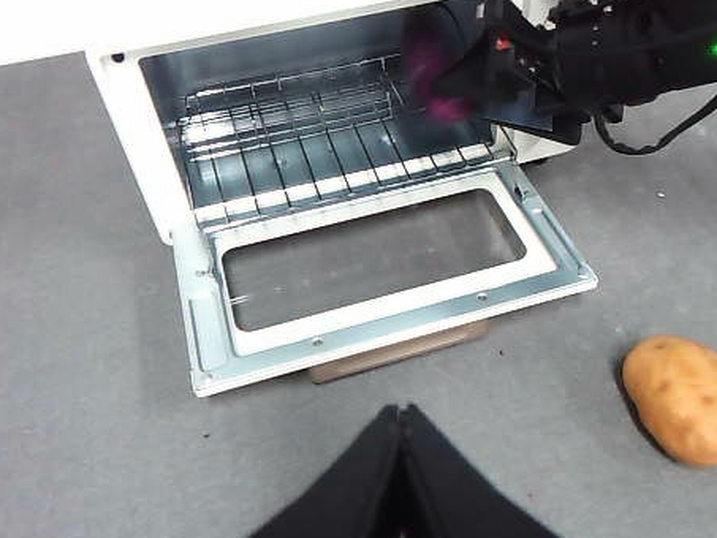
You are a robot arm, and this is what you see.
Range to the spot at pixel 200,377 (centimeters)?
47.5 centimeters

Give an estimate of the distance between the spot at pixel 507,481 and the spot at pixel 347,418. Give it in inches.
4.6 inches

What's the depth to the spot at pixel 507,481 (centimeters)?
46.3 centimeters

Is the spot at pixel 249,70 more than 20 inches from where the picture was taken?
yes

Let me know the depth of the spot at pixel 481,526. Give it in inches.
3.3 inches

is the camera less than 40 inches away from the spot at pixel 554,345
yes

